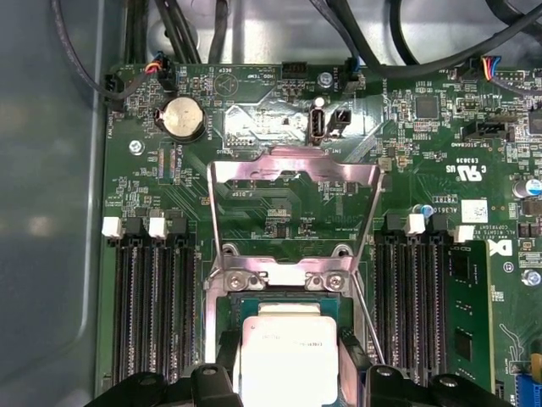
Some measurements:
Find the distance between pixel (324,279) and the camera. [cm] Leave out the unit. 15.8
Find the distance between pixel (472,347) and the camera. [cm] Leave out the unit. 13.8
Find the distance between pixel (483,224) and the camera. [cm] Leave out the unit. 16.5
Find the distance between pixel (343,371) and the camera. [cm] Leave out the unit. 14.0
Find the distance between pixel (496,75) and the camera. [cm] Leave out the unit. 17.2
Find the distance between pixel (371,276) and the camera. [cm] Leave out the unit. 16.2
